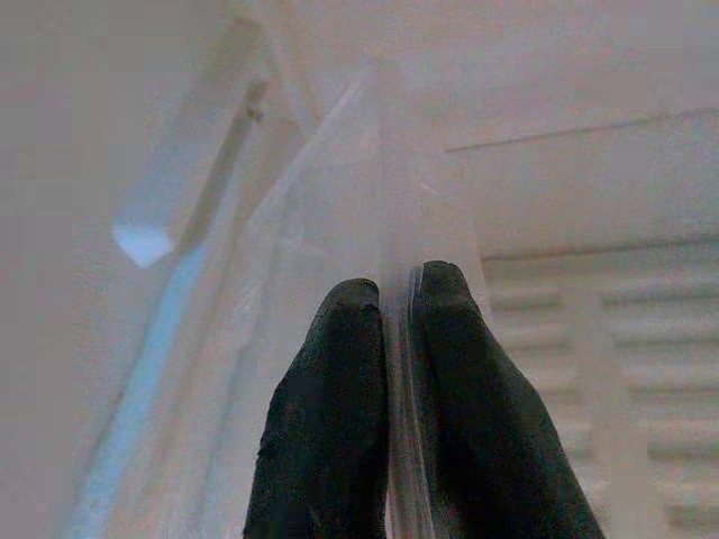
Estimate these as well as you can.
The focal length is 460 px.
Q1. depth from camera for the spot at pixel [382, 445]
(Unit: centimeters)
A1. 6.1

Q2. Tell which is farther away: the spot at pixel [511, 404] or the spot at pixel [458, 291].
A2. spot at pixel [458, 291]

Q3. the depth at the spot at pixel [447, 345] in centimeters?
A3. 6.6

